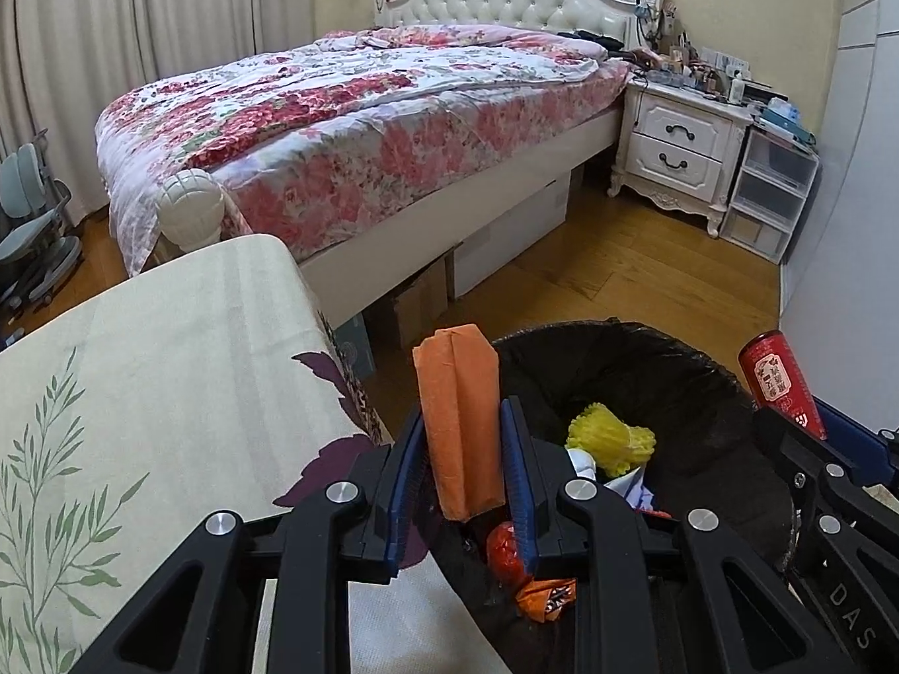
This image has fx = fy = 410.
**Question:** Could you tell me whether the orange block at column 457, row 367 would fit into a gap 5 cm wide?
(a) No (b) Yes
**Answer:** (b)

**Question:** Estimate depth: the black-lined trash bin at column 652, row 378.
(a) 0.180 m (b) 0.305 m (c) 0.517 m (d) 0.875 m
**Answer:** (b)

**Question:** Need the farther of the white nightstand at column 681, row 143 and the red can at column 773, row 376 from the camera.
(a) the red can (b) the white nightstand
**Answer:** (b)

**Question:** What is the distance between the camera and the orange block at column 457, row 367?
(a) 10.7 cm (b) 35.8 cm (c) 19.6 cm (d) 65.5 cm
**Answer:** (a)

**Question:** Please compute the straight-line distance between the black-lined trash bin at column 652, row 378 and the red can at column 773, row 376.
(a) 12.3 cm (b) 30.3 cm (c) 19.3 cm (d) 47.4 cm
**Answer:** (c)

